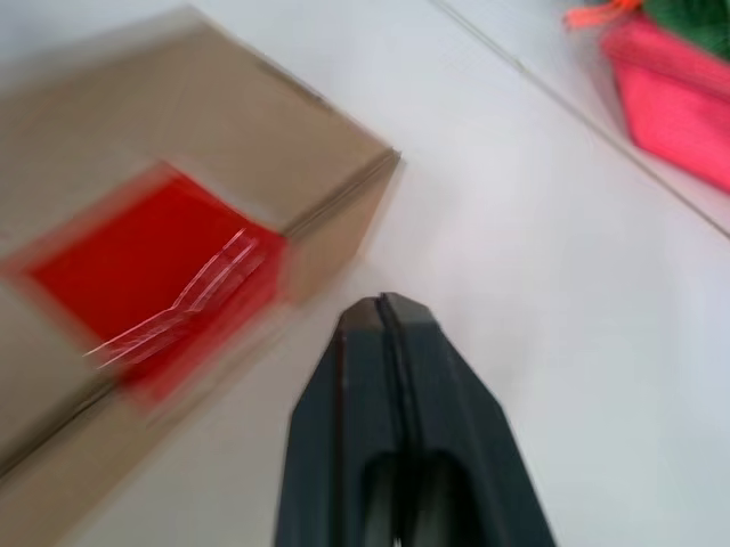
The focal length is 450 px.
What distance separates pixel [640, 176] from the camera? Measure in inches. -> In this image, the depth of pixel [640, 176] is roughly 11.5in.
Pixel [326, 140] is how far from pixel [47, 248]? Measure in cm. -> As the crow flies, pixel [47, 248] to pixel [326, 140] is 8.4cm.
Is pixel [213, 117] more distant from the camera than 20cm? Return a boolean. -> false
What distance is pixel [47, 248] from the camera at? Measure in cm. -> Pixel [47, 248] sits 10.5cm from the camera.
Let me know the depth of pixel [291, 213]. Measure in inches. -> The distance between the lens and pixel [291, 213] is 5.0in.
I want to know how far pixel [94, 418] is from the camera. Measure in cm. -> From where the picture was taken, pixel [94, 418] is about 9.2cm away.
